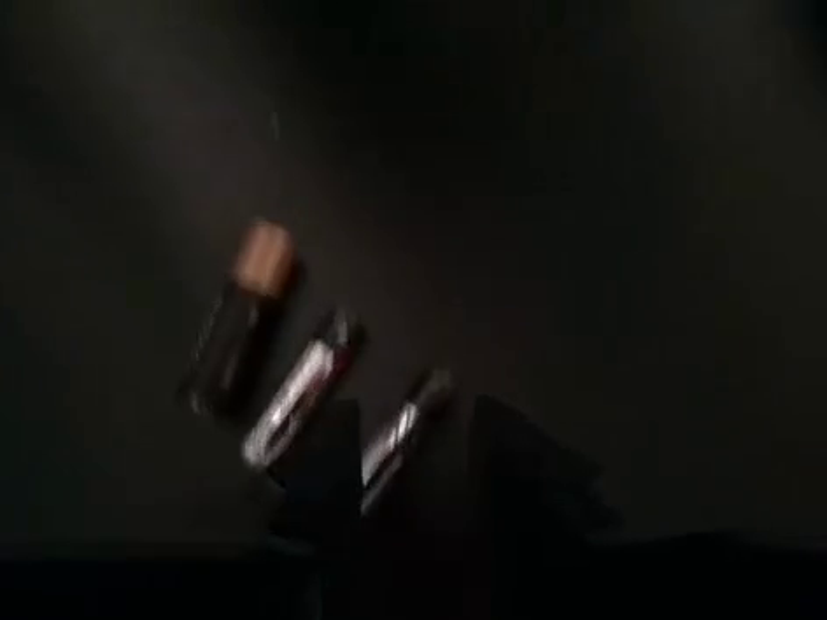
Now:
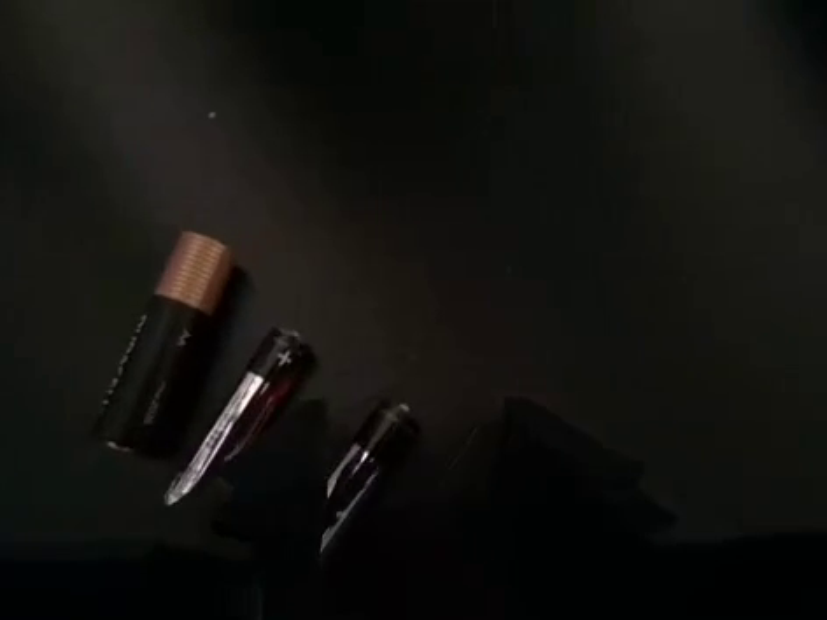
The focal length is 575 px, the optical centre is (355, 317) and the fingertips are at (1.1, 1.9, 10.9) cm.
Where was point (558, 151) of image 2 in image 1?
[580, 156]
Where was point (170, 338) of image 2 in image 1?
[242, 320]
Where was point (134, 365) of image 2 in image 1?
[212, 341]
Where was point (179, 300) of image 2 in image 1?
[250, 287]
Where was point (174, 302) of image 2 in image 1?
[245, 288]
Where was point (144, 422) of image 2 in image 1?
[221, 387]
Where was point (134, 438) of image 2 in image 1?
[213, 401]
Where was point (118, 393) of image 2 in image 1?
[200, 362]
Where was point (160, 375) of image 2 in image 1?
[233, 350]
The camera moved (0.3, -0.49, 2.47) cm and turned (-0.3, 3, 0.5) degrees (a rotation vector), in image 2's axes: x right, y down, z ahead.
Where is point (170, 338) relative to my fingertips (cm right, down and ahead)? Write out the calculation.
Same point in image 1: (242, 320)
Lens distortion: small
With the camera's turn undone = (242, 320) rotated by (0.3, -3, -0.5) degrees = (210, 318)
Disparity in x = 210 − 170 = 40 px
Pixels from centre = 210 − 355 = -145 px
Depth = (focal length × move right − pixels from centre × move ahead) / disparity = (575 × 0.3 − (-145) × 2.47) / 40 = (172.5 − (-358.15)) / 40 = 530.65 / 40 = 13.3 cm
Right of the camera = (x − centre x) × depth / focal length = (170 − 355) × 13.3 / 575 = -4.3 cm
Down from the camera = (y − centre y) × depth / focal length = (338 − 317) × 13.3 / 575 = 0.5 cm
Offset = (right, down, depth) − fingertips = (-4.3, 0.5, 13.3) − (1.1, 1.9, 10.9) = (-5.4, -1.4, 2.4) cm
Between the fingers? no
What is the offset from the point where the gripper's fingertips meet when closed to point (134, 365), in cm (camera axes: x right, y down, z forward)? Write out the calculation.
Same point in image 1: (212, 341)
Lens distortion: small
With the camera's turn undone = (212, 341) rotated by (0.3, -3, -0.5) degrees = (180, 340)
Disparity in x = 180 − 134 = 46 px
Pixels from centre = 180 − 355 = -175 px
Depth = (focal length × move right − pixels from centre × move ahead) / disparity = (575 × 0.3 − (-175) × 2.47) / 46 = (172.5 − (-432.25)) / 46 = 604.75 / 46 = 13.1 cm
Right of the camera = (x − centre x) × depth / focal length = (134 − 355) × 13.1 / 575 = -5.0 cm
Down from the camera = (y − centre y) × depth / focal length = (365 − 317) × 13.1 / 575 = 1.1 cm
Offset = (right, down, depth) − fingertips = (-5.0, 1.1, 13.1) − (1.1, 1.9, 10.9) = (-6.1, -0.8, 2.2) cm
Between the fingers? no
